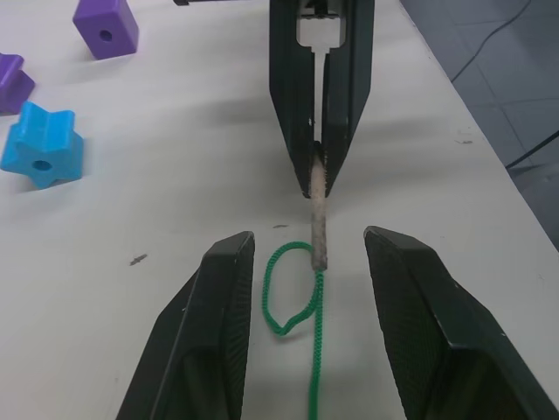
Depth reading at point (383, 256)? In centimetres, please. Number only.
=> 9
Is point (118, 257) nearer to the camera than point (87, 56), or the other way round?
=> point (118, 257)
Depth reading at point (37, 156)? In centimetres, please. Number only.
=> 16
how about point (16, 99), is it farther than 14 centimeters from the camera
True or false?
=> true
What distance is point (89, 144) from the camera at? In centimetres, please. Number only.
=> 19
how far between point (89, 144) and point (383, 256)
In centimetres, please. Number only.
=> 17
What's the depth to point (451, 122)? In centimetres, please. Number only.
=> 17
